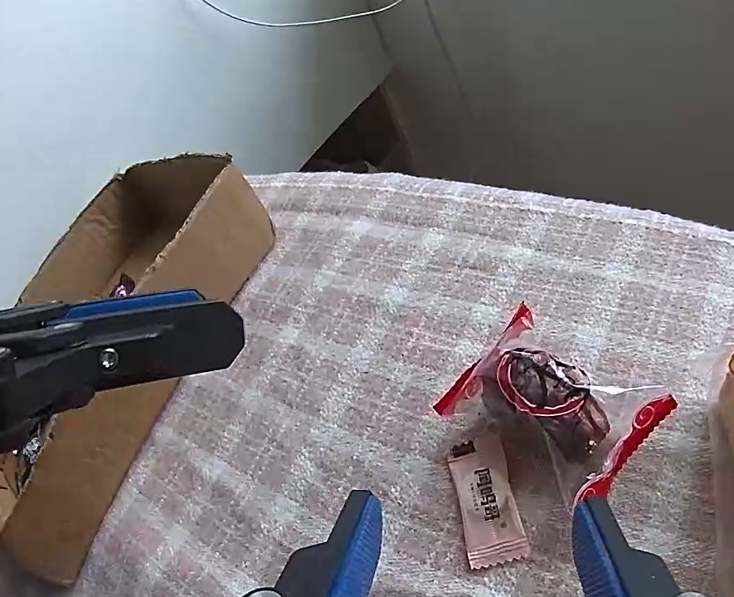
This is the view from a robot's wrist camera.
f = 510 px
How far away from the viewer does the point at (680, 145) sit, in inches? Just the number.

20.8

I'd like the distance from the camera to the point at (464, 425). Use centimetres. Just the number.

19.6

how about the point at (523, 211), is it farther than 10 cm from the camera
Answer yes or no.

yes

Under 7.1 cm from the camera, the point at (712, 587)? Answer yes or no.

no

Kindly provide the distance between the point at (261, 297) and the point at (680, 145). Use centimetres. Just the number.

53.2

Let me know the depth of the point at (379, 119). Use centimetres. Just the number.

78.6

